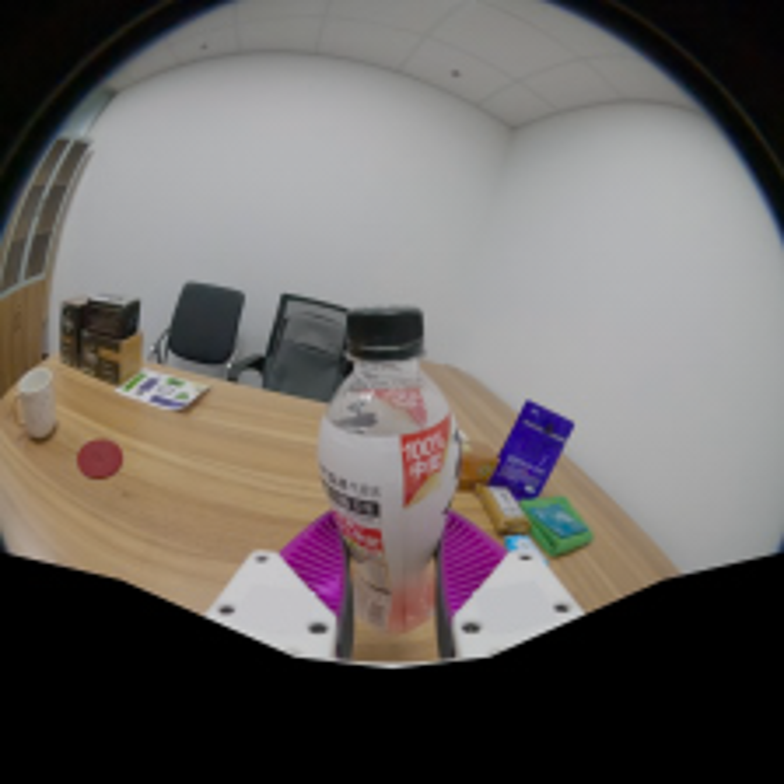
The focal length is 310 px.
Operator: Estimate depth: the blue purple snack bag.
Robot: ~55.9 centimeters.
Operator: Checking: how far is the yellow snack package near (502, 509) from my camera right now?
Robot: ~47.1 centimeters.
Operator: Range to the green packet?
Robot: ~46.2 centimeters.
